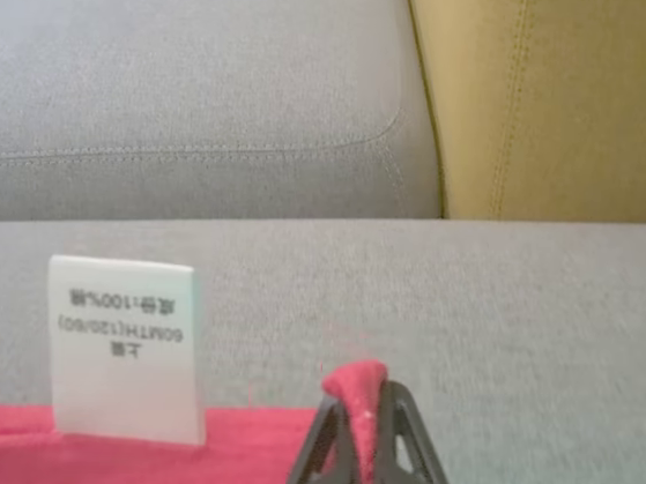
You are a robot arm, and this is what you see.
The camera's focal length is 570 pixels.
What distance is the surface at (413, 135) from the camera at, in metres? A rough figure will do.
0.49 metres.
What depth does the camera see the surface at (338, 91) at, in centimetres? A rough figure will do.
49 centimetres.
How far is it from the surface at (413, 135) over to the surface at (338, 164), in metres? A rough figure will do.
0.08 metres.
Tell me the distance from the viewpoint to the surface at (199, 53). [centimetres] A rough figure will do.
53 centimetres.
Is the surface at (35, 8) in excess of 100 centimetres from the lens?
No.
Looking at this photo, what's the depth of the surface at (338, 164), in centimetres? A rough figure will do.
45 centimetres.
